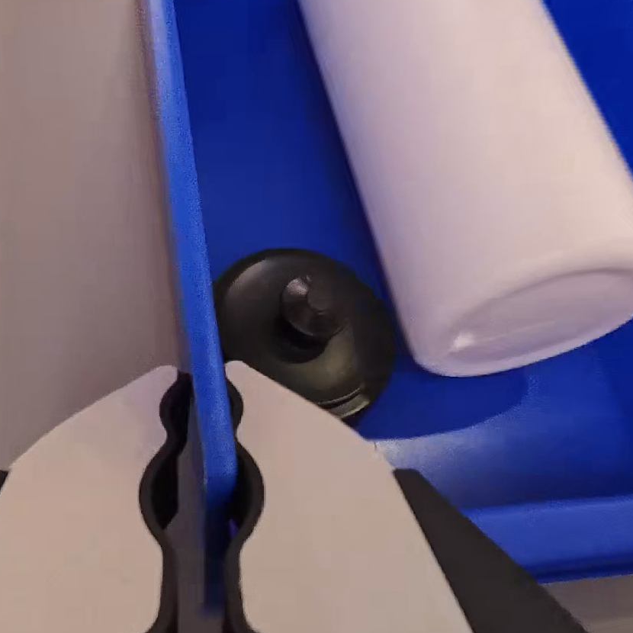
### Tell me if point [608, 358] is beyond 600 millimetres from the camera.
no

### camera to the blue plastic bin at [586, 525] distance pls
Spell it out.
one hundred fifty-four millimetres

### between point [536, 114] and point [20, 513] which is further from camera
point [536, 114]

### Order point [576, 162] and point [291, 422] by distance to the camera: which is closest?
point [291, 422]

### What depth does the camera see point [14, 436] at? Spell it out.
one hundred seventy-three millimetres

